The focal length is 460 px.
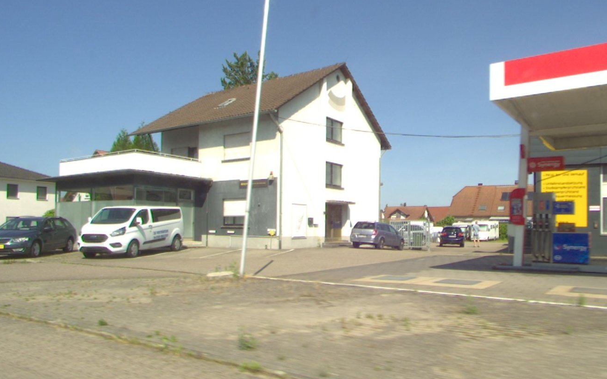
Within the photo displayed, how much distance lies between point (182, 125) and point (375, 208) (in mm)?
12720

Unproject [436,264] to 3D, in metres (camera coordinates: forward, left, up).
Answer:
(15.32, -4.62, -2.49)

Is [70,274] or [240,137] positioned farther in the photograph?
[240,137]

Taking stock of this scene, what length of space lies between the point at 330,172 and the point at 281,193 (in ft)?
15.3

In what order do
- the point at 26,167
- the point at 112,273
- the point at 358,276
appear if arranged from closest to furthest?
the point at 358,276
the point at 112,273
the point at 26,167

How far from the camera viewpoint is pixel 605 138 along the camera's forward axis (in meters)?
15.0

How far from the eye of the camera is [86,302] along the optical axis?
24.7ft

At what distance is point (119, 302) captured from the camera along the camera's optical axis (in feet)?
24.5

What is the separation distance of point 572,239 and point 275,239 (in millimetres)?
13776

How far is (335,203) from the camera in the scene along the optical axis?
26.3m

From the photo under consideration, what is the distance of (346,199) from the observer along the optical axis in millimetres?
26931

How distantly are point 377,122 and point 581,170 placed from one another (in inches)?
527

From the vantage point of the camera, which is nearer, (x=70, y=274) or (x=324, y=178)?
(x=70, y=274)

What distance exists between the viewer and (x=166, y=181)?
24.2 metres

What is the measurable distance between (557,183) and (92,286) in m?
18.4

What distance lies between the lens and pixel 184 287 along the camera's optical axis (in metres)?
8.91

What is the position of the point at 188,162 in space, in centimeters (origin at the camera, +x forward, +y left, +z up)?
(2553, 608, 138)

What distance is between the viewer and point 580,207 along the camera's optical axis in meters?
18.8

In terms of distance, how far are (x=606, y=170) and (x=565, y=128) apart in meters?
8.42

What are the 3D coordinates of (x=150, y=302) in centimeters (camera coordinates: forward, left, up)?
(728, 235, -169)

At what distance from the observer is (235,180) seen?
24561 millimetres

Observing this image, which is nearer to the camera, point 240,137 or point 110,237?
point 110,237

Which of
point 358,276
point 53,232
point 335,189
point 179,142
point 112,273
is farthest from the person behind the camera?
point 179,142
